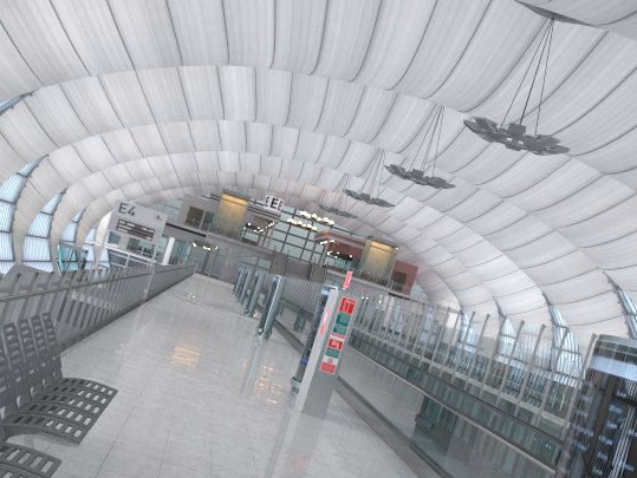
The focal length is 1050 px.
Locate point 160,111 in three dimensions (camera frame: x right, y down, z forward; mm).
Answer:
(-9494, -7627, 62958)

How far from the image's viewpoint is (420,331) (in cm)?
2222

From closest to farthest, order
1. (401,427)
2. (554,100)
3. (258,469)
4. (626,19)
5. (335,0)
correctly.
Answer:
(258,469) < (401,427) < (626,19) < (335,0) < (554,100)

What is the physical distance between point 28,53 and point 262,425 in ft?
112

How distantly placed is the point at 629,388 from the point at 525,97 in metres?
41.7

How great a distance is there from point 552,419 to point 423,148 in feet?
170

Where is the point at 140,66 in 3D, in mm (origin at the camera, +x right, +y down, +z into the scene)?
(-7985, -7699, 47054)

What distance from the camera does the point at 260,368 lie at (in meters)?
19.8

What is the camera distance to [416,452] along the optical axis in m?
12.6

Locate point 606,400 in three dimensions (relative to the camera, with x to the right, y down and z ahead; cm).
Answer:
(127, 71, 460)

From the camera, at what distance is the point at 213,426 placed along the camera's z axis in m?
11.0

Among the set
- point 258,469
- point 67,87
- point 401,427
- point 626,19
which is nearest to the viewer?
point 258,469

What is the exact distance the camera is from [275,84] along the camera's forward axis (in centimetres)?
6018

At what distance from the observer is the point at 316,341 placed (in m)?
15.7

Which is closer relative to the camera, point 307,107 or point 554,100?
point 554,100

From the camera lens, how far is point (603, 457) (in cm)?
449

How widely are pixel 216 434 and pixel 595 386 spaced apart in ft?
20.8

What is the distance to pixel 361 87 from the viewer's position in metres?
59.5

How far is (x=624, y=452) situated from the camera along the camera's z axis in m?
4.39

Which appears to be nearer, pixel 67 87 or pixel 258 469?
pixel 258 469

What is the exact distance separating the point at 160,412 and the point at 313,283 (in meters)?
36.5

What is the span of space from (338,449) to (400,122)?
1993 inches

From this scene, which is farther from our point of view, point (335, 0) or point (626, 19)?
point (335, 0)
